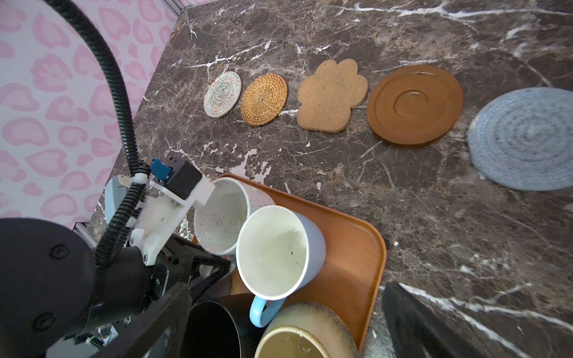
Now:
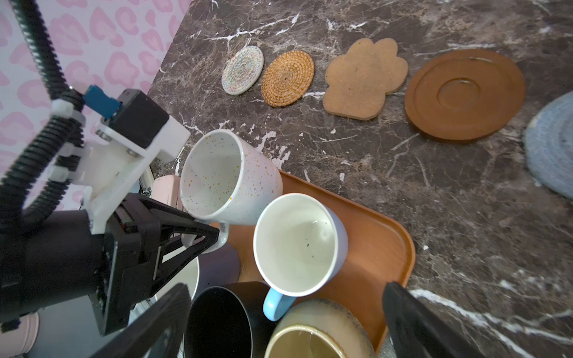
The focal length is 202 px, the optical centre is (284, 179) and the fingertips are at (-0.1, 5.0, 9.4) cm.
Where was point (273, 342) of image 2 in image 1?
[261, 345]
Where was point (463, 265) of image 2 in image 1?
[429, 256]
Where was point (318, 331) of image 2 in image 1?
[300, 330]
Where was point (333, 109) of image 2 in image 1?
[306, 124]
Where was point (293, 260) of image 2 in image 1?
[276, 268]
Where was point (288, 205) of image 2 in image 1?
[266, 216]
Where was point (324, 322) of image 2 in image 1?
[305, 321]
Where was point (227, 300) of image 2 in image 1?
[217, 312]
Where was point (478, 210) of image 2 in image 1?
[437, 204]
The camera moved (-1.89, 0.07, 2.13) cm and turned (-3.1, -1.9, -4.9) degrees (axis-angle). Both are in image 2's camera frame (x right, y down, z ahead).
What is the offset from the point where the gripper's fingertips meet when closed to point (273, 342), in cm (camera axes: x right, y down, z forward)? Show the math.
In image 1: (261, 345)
Lens distortion: small
With the camera's turn undone = (261, 345) rotated by (3.1, 1.9, 4.9) degrees = (256, 325)
Shift in x = 256 - 273 = -17 px
Pixels from centre = 256 - 284 = -28 px
Depth = (focal length · move right - pixels from centre · move ahead) / shift = (202 · (-1.89) - (-28) · 2.13) / (-17) = (-381.78 - (-59.64)) / (-17) = -322.14 / (-17) = 18.9 cm
Right of the camera ≈ -1.1 cm
Down from the camera ≈ 14.3 cm
From the fingertips = (right, down, depth) - fingertips = (-1.1, 14.3, 18.9) - (-0.1, 5.0, 9.4) = (-1.0, 9.3, 9.5) cm
Between the fingers? no
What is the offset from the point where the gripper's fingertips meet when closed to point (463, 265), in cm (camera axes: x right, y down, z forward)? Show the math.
In image 1: (429, 256)
Lens distortion: small
With the camera's turn undone = (429, 256) rotated by (3.1, 1.9, 4.9) degrees = (429, 258)
Shift in x = 429 - 463 = -34 px
Pixels from centre = 429 - 284 = 145 px
Depth = (focal length · move right - pixels from centre · move ahead) / shift = (202 · (-1.89) - 145 · 2.13) / (-34) = (-381.78 - 308.85) / (-34) = -690.63 / (-34) = 20.3 cm
Right of the camera ≈ 18.1 cm
Down from the camera ≈ 8.1 cm
From the fingertips = (right, down, depth) - fingertips = (18.1, 8.1, 20.3) - (-0.1, 5.0, 9.4) = (18.2, 3.1, 10.9) cm
Between the fingers? no
